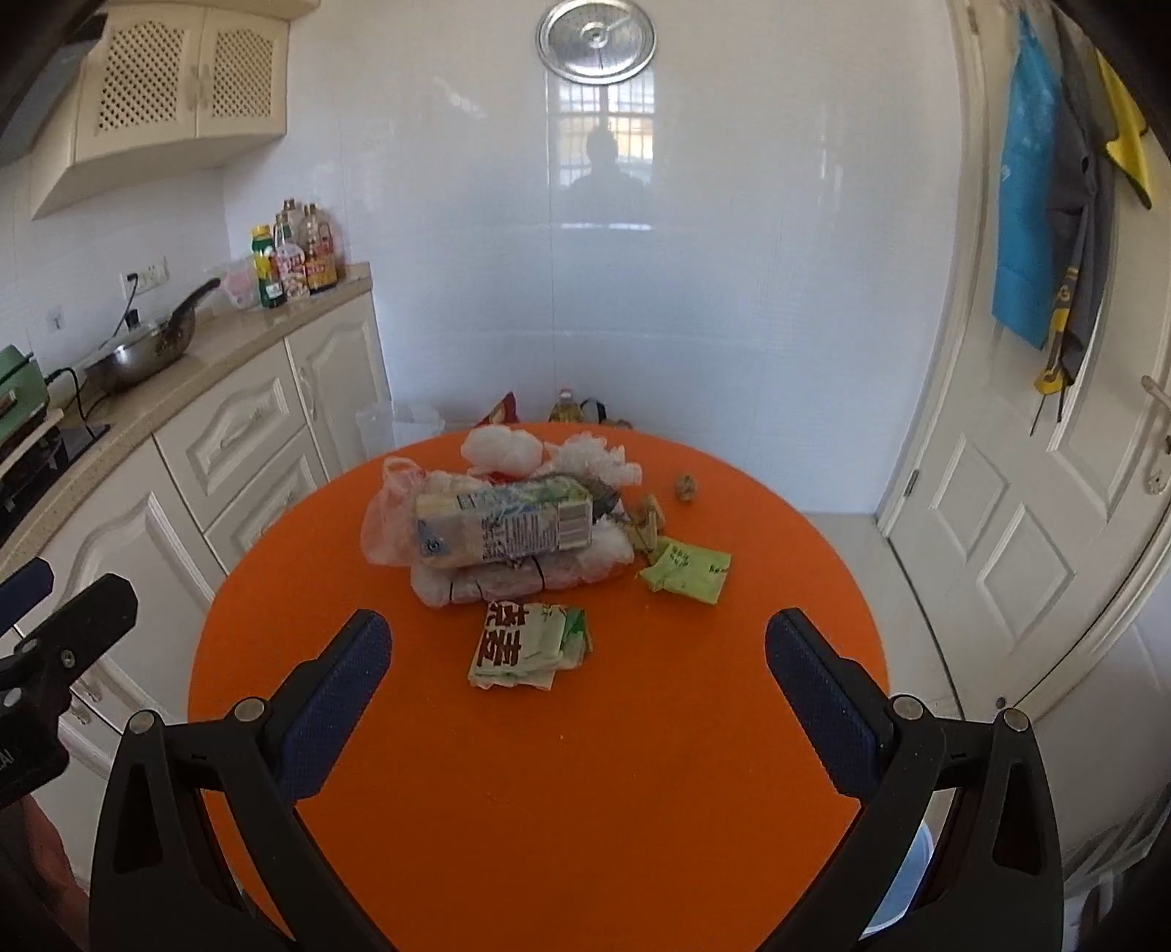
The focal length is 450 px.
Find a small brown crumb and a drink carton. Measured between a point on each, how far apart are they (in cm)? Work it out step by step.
Small brown crumb: at (686, 488), depth ≈ 42.1 cm
Drink carton: at (503, 530), depth ≈ 31.2 cm
Gap in the image plane ≈ 15.9 cm
Depth gap = 42.1 − 31.2 = 10.9 cm
Distance = √(gap in the image plane² + depth gap²) = √(15.9² + 10.9²) = 19.3 cm
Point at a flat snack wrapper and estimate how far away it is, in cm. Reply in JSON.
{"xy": [529, 645], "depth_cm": 29.8}
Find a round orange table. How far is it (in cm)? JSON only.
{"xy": [513, 770], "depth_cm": 23.2}
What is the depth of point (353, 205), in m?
1.000
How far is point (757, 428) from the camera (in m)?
1.354
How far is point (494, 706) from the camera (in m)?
0.267
